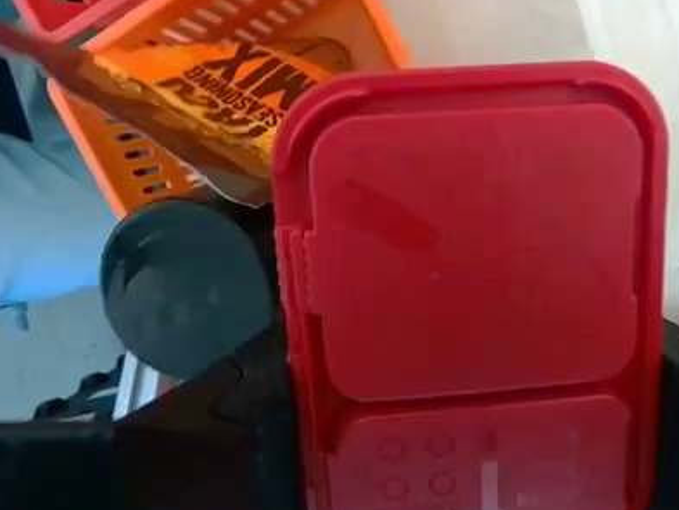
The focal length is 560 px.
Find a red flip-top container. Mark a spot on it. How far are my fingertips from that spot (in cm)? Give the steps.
Where the fingertips would meet: pixel (457, 307), depth: about 10.9 cm
Red flip-top container: pixel (472, 177), depth: about 6.3 cm
Ahead = object depth - fingertip depth = 6.3 - 10.9 = -4.6 cm
Right of the fingertips: about -0.3 cm
Down from the fingertips: about -2.2 cm
Distance = sqrt(ahead^2 + right^2 + down^2) = sqrt((-4.6)^2 + (-0.3)^2 + (-2.2)^2) = 5.1 cm
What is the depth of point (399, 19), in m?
0.219
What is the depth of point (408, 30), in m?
0.219
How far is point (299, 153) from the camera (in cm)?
6.3
